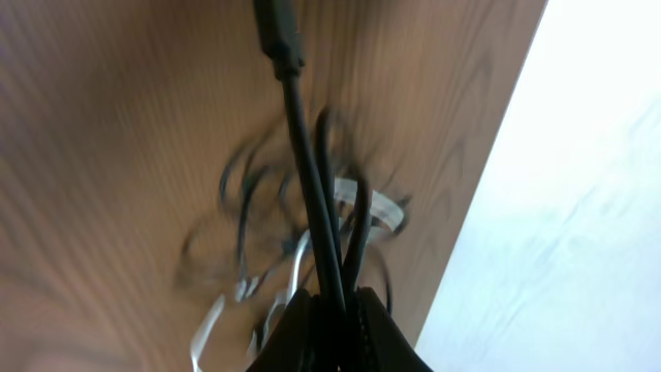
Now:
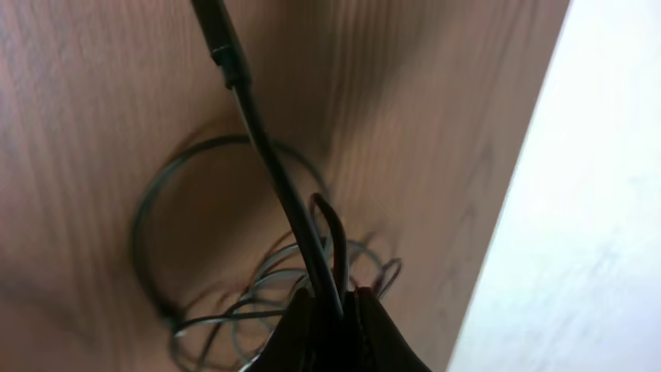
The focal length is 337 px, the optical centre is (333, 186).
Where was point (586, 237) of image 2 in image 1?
[626, 94]
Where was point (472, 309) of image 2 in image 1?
[477, 198]
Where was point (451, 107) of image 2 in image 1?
out of view
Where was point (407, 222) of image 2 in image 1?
[401, 72]
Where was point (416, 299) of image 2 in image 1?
[414, 180]
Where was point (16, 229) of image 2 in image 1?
out of view
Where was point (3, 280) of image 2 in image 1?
out of view
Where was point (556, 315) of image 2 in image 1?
[572, 195]
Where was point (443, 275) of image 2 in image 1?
[446, 153]
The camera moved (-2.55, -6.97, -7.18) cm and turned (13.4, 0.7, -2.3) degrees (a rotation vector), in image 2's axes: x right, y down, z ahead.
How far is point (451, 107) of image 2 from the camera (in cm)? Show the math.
Match in image 1: out of view, so can't triangulate
Depth by eye ≈ 34.8 cm
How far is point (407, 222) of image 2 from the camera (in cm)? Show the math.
Match in image 1: (401, 72)
Lens distortion: small
Corrected for the turn = (401, 72) rotated by (-13.4, -0.7, 2.3) degrees = (396, 157)
Disparity in y = 157 - 222 = -65 px
Pixels from centre = 157 - 186 = -29 px
Depth = (focal length · move down - pixels from centre · move ahead) / disparity = (337 · (-6.97) - (-29) · (-7.18)) / (-65) = (-2348.89 - 208.22) / (-65) = -2557.11 / (-65) = 39.3 cm
